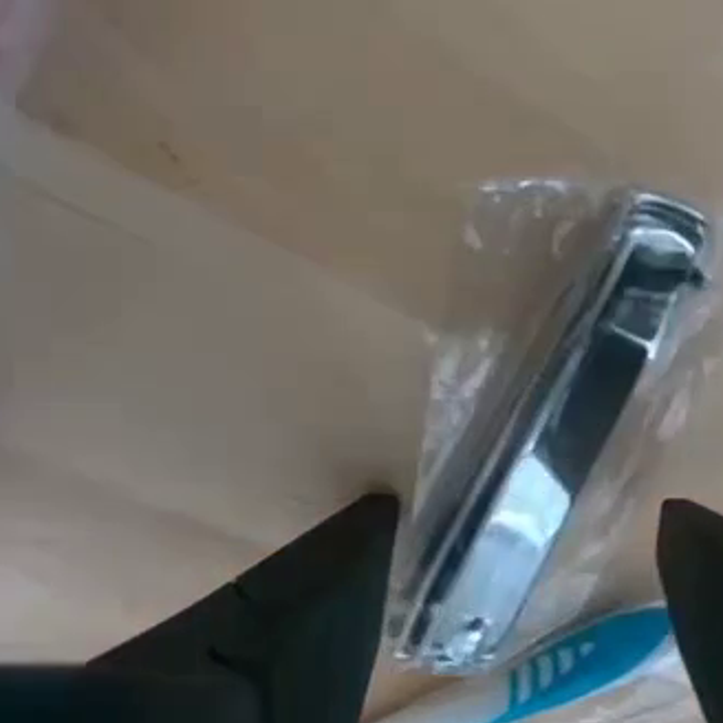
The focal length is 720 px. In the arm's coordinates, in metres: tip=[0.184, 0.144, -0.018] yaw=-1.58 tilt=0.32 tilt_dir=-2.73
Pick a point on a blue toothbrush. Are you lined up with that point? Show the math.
Blue toothbrush: at (574, 657)
Going straight down, the gripper lands at: (537, 523)
Offset right in the picture ≈ 0.004 m
Offset up in the picture ≈ -0.017 m
Picture right, in the arm's axes = (cos(yaw), sin(yaw)) = (cos(-1.58), sin(-1.58)) = (-0.009, -1.000)
Picture up, in the arm's axes = (-sin(yaw), cos(yaw)) = (1.000, -0.009)
Move = offset right × picture right + offset up × picture up = 0.004 × (-0.009, -1.000) + (-0.017) × (1.000, -0.009) = (-0.017, -0.004) m
New position = tip + move = (0.184, 0.144) + (-0.017, -0.004) = (0.167, 0.140) m
Length of the move = √((-0.017)² + (-0.004)²) = 0.017 m
Lined up (within 0.02 m)? 0.017 < 0.02, so yes
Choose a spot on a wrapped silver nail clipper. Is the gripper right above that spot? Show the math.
Wrapped silver nail clipper: at (541, 452)
Going straight down, the gripper lands at: (537, 523)
Offset right in the picture ≈ -0.003 m
Offset up in the picture ≈ 0.027 m
Picture right, in the arm's axes = (cos(yaw), sin(yaw)) = (cos(-1.58), sin(-1.58)) = (-0.009, -1.000)
Picture up, in the arm's axes = (-sin(yaw), cos(yaw)) = (1.000, -0.009)
Move = offset right × picture right + offset up × picture up = -0.003 × (-0.009, -1.000) + 0.027 × (1.000, -0.009) = (0.027, 0.003) m
New position = tip + move = (0.184, 0.144) + (0.027, 0.003) = (0.211, 0.147) m
Length of the move = √(0.027² + 0.003²) = 0.027 m
Lined up (within 0.02 m)? 0.027 ≥ 0.02, so no
